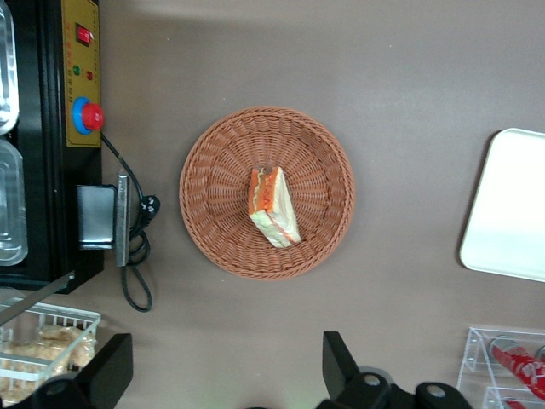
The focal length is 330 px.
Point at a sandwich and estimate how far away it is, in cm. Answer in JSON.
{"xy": [272, 207], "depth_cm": 47.3}
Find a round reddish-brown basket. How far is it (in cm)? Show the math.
Pixel: (214, 231)
Edges: (179, 193), (353, 193)
Size in pixels = 353 - 179 = 174 px
Physical size ≈ 29.1 cm
Depth = focal length · physical size / size in pixels = 330 · 29.1 / 174 = 55.2 cm
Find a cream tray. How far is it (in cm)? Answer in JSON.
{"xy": [511, 205], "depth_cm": 60.0}
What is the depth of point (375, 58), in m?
0.564
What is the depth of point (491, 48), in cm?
56.1
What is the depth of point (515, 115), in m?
0.579
